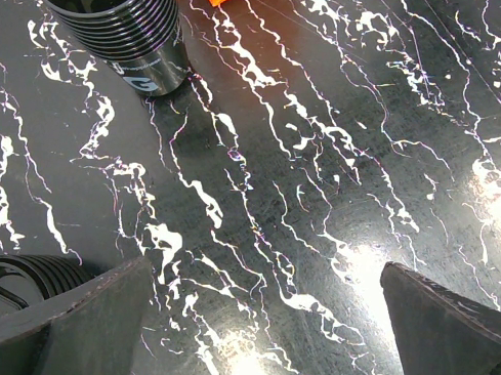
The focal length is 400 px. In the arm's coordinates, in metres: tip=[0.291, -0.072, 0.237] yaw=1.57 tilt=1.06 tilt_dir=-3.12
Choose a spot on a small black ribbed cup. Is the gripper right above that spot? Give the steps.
Small black ribbed cup: pixel (121, 13)
Going straight down, the gripper lands at: (279, 288)
Error right in the image ≈ -0.107 m
Error up in the image ≈ 0.178 m
Image right, in the arm's axes = (cos(yaw), sin(yaw)) = (cos(1.57), sin(1.57)) = (0.001, 1.000)
Image up, in the arm's axes = (-sin(yaw), cos(yaw)) = (-1.000, 0.001)
Move = error right * image right + error up * image up = -0.107 * (0.001, 1.000) + 0.178 * (-1.000, 0.001) = (-0.178, -0.107) m
Goal = tip + move = (0.291, -0.072) + (-0.178, -0.107) = (0.113, -0.179) m
Length of the move = sqrt((-0.178)^2 + (-0.107)^2) = 0.208 m
Lined up (within 0.02 m)? 0.208 >= 0.02, so no
